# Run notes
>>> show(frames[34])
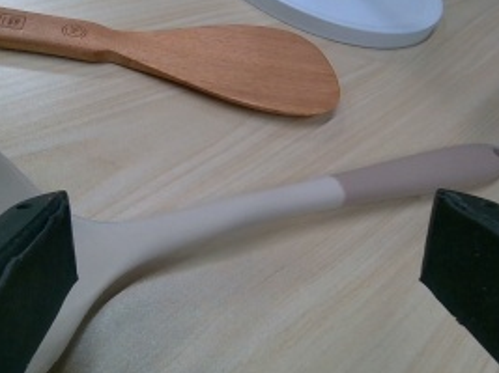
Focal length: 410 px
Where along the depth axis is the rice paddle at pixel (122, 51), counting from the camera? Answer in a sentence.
Seen from the camera, the rice paddle at pixel (122, 51) lies at a depth of 19.8 cm.

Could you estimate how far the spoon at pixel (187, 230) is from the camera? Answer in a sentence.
The estimated depth of the spoon at pixel (187, 230) from the camera is 15.7 cm.

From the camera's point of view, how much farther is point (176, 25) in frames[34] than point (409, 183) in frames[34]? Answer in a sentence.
Depth-wise, point (176, 25) in frames[34] exceeds point (409, 183) in frames[34] by 3.4 cm.

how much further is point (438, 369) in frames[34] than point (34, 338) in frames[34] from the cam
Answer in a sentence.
The range offset of point (438, 369) in frames[34] beyond point (34, 338) in frames[34] is 8.8 cm.

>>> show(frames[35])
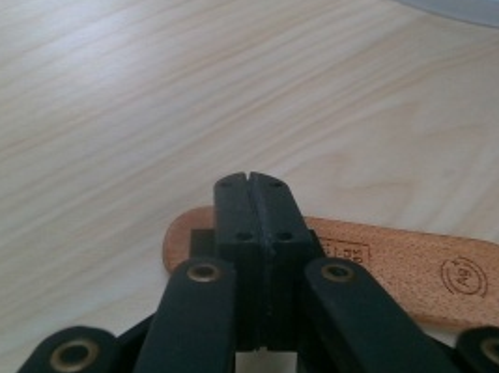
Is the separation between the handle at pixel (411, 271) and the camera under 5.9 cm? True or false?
false

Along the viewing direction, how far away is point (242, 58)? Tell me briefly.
The depth of point (242, 58) is 15.9 cm.

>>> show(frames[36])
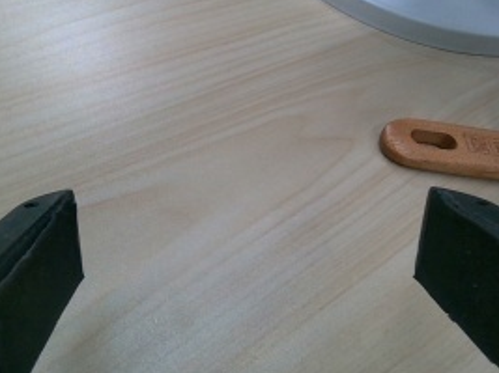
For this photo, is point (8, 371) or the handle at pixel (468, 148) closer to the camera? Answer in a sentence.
Between point (8, 371) and the handle at pixel (468, 148), the one more in the foreground is point (8, 371).

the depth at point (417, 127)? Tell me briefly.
The camera depth at point (417, 127) is 18.3 cm.

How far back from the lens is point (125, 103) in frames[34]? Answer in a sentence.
The camera sees point (125, 103) in frames[34] at a depth of 18.8 cm.

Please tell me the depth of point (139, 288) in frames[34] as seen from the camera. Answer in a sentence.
The camera sees point (139, 288) in frames[34] at a depth of 14.0 cm.

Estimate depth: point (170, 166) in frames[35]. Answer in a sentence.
The camera's distance to point (170, 166) in frames[35] comes out to 12.9 cm.

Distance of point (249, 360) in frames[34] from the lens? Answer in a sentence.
The z-distance from the camera to point (249, 360) in frames[34] is 13.8 cm.

